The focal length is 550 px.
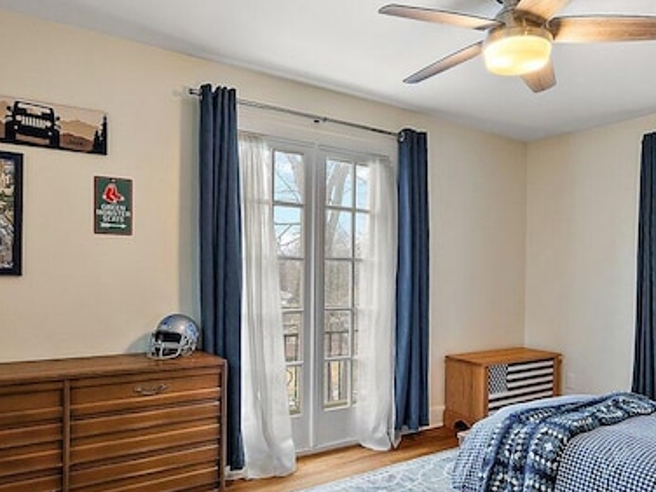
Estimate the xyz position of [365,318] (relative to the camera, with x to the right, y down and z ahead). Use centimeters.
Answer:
(29, 54, 410)

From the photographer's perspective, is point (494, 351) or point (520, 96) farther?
point (494, 351)

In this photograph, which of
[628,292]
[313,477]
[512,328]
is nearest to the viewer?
[313,477]

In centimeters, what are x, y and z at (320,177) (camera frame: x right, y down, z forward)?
(-4, -48, 390)

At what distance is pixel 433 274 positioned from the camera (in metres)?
4.43

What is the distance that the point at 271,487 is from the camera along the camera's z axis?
3.34 meters

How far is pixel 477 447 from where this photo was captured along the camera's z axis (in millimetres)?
2741

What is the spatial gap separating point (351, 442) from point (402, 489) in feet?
2.94

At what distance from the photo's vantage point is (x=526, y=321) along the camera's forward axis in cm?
496

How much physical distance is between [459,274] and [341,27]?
2.43m

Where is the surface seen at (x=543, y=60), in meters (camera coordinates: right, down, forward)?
(0.90, -0.77, 2.22)

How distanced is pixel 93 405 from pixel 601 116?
3928mm

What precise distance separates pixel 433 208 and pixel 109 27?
8.44 ft

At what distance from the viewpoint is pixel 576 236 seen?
453 centimetres

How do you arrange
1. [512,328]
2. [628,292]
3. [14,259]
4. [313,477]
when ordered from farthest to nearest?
[512,328], [628,292], [313,477], [14,259]

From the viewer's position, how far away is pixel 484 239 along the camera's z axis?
15.5ft

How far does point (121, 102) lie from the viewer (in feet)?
10.6

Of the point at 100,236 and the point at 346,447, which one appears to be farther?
the point at 346,447

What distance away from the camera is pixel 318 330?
3.90 metres

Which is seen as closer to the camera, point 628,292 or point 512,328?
point 628,292

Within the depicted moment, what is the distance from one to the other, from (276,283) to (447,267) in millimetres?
1595

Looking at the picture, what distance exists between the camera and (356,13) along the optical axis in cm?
271

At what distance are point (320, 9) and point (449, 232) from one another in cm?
234
